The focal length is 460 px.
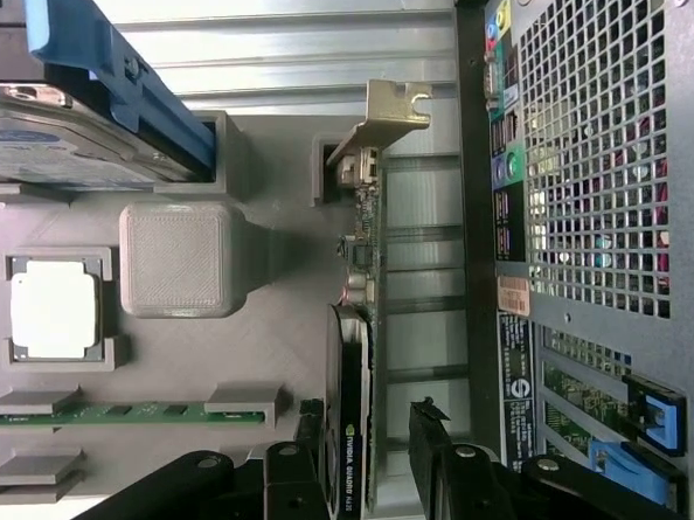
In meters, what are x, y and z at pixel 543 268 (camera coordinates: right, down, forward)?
(0.082, 0.003, 0.190)

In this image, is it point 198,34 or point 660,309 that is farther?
point 198,34

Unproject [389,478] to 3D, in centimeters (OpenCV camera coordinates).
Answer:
(2.5, 12.6, 26.0)

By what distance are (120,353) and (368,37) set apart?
21.7cm

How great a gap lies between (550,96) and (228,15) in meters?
0.178

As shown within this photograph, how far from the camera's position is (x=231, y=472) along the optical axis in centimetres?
9.5

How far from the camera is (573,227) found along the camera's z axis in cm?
16.5

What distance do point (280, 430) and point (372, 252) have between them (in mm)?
130

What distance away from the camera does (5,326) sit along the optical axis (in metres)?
0.245

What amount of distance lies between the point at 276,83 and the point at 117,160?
11.6 cm

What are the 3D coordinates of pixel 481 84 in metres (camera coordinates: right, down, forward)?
(0.070, -0.090, 0.238)

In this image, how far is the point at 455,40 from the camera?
0.804 ft

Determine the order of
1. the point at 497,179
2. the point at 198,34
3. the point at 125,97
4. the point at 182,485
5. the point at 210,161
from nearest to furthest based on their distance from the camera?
1. the point at 182,485
2. the point at 125,97
3. the point at 210,161
4. the point at 497,179
5. the point at 198,34

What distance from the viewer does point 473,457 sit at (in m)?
0.099

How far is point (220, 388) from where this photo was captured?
0.252m

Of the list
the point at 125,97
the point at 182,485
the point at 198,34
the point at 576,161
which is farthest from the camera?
the point at 198,34

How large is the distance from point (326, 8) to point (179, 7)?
81mm

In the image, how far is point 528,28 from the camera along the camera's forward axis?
19.2 centimetres

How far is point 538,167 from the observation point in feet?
0.626

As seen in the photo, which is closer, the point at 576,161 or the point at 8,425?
the point at 576,161

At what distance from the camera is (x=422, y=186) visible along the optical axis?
0.845 ft

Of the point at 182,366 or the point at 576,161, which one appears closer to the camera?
the point at 576,161

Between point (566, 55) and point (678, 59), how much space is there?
0.189 ft
